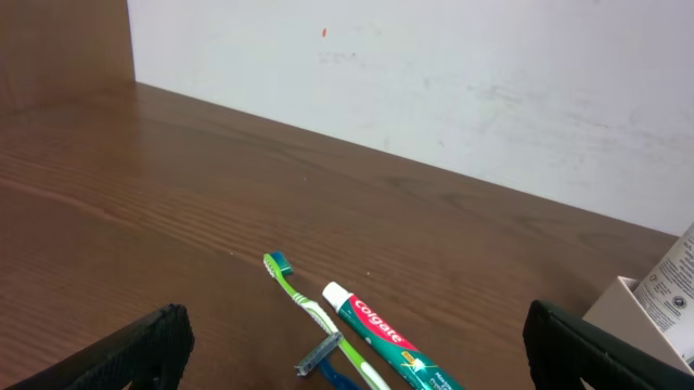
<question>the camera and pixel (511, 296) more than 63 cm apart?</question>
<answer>No.</answer>
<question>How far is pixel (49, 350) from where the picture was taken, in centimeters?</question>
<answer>23.4</answer>
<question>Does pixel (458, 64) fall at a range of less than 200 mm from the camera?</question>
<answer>No.</answer>
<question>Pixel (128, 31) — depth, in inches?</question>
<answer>24.8</answer>
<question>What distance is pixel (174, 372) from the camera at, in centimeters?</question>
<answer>8.7</answer>
